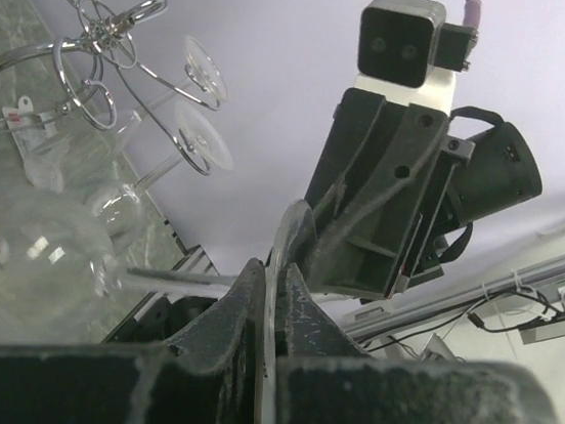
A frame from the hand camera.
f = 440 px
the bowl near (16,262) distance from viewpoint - 21.3 inches
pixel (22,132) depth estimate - 24.8 inches
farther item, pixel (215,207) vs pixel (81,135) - Pixel (215,207)
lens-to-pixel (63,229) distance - 24.4 inches
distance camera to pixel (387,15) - 9.2 inches
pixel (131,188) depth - 31.8 inches
